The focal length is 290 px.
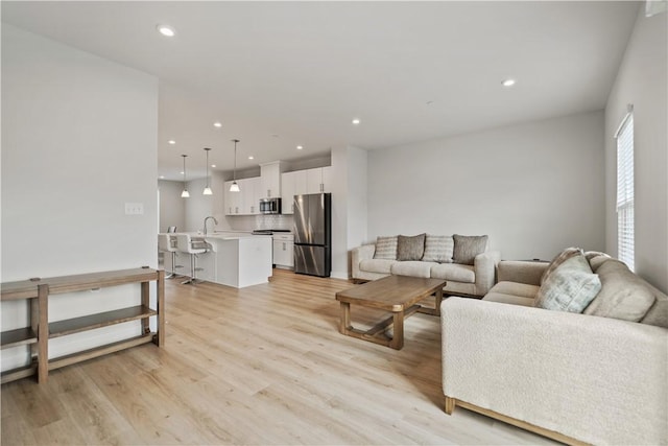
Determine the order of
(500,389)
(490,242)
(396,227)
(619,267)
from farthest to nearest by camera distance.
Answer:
1. (396,227)
2. (490,242)
3. (619,267)
4. (500,389)

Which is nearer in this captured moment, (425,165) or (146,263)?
(146,263)

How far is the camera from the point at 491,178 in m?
4.85

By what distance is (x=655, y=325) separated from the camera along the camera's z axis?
54.2 inches

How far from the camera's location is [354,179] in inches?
235

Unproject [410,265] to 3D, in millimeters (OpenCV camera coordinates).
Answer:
(1229, 686, 4719)

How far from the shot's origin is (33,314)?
2.29m

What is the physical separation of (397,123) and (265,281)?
3.61 m

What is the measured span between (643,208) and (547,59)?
1.56 m

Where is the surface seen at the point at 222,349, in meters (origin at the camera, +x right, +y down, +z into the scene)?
(-1.00, 1.14, 2.66)

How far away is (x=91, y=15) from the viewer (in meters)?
2.13

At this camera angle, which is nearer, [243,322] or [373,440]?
[373,440]

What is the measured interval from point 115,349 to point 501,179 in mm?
5393

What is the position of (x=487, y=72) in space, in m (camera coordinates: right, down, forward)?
(1.54, -1.50, 2.94)

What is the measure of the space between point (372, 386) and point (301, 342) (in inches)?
37.3

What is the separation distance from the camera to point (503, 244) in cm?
474

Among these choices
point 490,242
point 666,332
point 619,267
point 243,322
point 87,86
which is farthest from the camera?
point 490,242

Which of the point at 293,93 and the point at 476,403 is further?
the point at 293,93

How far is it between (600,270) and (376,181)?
171 inches

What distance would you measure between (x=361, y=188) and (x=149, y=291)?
14.1 ft

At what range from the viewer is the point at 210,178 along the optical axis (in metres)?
9.67

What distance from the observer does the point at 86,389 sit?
204 centimetres

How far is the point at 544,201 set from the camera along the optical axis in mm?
4418
